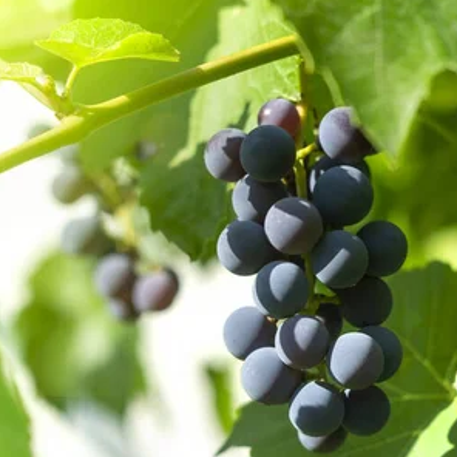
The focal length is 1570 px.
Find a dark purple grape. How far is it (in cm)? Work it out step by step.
Pixel: (269, 377)
Opposite edges: (246, 360), (292, 394)
Size in pixels = sqrt((292 - 246)^2 + (394 - 360)^2) = 57 px
Actual size ≈ 1.7 cm
Distance from the camera = focal length * actual size / size in pixels = 1570 * 1.7 / 57 = 46.8 cm
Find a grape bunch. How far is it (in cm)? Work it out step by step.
Pixel: (306, 272)
Opposite edges: (281, 99), (337, 448)
Size in pixels = sqrt((337 - 281)^2 + (448 - 99)^2) = 353 px
Actual size ≈ 10.4 cm
Distance from the camera = focal length * actual size / size in pixels = 1570 * 10.4 / 353 = 46.3 cm
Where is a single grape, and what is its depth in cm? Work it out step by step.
Pixel: (343, 195)
Opposite edges: (329, 224), (357, 169)
Size in pixels = sqrt((357 - 329)^2 + (224 - 169)^2) = 62 px
Actual size ≈ 1.8 cm
Distance from the camera = focal length * actual size / size in pixels = 1570 * 1.8 / 62 = 45.6 cm
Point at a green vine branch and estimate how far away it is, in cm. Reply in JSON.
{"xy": [125, 107], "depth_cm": 42.7}
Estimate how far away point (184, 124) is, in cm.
52.2
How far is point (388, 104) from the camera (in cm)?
40.5
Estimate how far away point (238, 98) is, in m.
0.50
